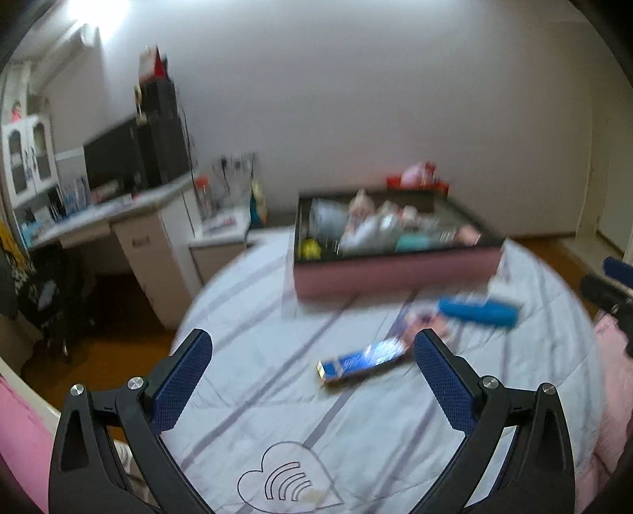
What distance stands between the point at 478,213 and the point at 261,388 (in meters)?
1.873

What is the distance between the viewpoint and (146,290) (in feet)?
3.385

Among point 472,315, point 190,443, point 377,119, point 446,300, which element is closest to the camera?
point 190,443

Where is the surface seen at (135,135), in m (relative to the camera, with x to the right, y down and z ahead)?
(-0.822, -0.587, 0.814)

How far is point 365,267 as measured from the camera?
25.5 cm

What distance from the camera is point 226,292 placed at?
0.295 m

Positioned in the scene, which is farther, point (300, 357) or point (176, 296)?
point (176, 296)

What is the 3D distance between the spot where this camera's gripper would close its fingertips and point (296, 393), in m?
0.084

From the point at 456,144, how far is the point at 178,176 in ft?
5.417

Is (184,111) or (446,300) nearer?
(446,300)

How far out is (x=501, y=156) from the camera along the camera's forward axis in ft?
4.071

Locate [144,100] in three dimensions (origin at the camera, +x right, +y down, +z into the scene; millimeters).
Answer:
(-796, -768, 775)

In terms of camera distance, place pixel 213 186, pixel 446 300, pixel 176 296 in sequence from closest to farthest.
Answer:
pixel 446 300, pixel 176 296, pixel 213 186

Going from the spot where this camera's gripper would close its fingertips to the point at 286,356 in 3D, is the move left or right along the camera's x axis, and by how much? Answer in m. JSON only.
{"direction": "left", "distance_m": 0.022}

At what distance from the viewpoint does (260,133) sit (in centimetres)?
118.5

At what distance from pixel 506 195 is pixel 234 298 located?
2038 mm

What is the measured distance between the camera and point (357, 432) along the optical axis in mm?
139

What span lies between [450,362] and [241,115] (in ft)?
4.604

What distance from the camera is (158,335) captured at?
3.719 feet

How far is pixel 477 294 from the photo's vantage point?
0.244 m

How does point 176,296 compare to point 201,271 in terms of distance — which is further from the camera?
point 201,271

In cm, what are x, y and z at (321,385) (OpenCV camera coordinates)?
(0.9, 10.1, 17.8)

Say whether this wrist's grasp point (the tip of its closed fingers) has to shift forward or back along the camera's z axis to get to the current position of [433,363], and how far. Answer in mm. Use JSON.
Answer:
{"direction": "back", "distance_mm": 44}

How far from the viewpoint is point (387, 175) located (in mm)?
1336

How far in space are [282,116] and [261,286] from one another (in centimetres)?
117.2

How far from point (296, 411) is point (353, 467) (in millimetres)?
63

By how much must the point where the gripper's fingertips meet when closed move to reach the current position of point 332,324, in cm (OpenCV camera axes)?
(2.2, 3.0, 10.8)
